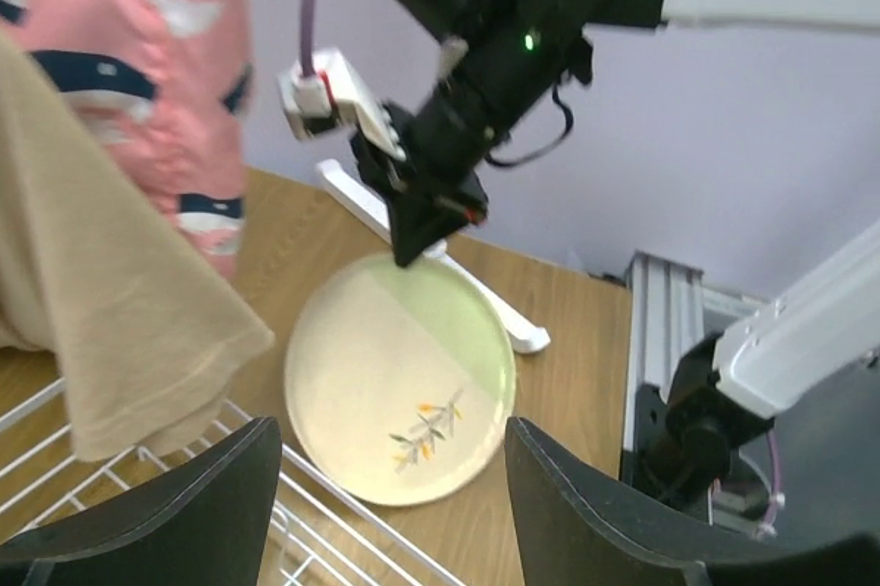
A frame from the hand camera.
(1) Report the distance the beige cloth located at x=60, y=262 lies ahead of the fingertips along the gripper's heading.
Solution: about 0.11 metres
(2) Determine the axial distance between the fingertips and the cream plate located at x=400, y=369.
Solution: about 0.23 metres
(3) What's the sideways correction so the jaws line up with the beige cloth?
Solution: 0.14 metres left
